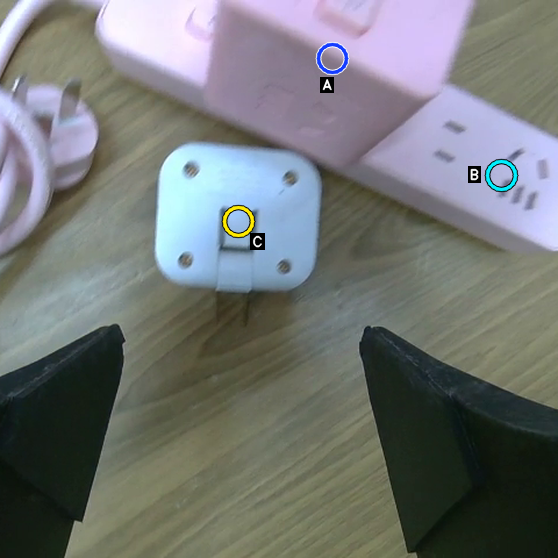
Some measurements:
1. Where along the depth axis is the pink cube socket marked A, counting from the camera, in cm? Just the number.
10.9
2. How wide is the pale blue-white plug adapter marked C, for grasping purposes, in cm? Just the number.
6.6
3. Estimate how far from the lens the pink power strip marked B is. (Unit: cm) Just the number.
17.8
